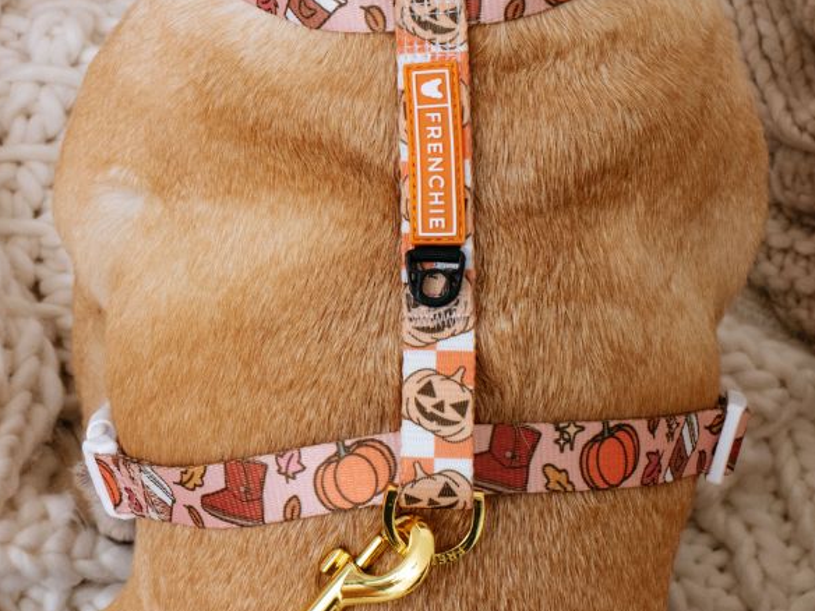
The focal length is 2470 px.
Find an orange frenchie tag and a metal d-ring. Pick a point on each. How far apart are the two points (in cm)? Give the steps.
Orange frenchie tag: pixel (436, 152), depth ≈ 66.0 cm
Metal d-ring: pixel (445, 553), depth ≈ 65.5 cm
Gap across the image ≈ 10.6 cm
Depth gap = 66.0 − 65.5 = 0.5 cm
Distance = √(gap across the image² + depth gap²) = √(10.6² + 0.5²) = 10.6 cm
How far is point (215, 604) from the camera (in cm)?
68.0
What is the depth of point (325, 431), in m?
0.674
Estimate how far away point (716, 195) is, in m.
0.713
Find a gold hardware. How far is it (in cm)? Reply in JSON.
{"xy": [332, 606], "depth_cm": 65.3}
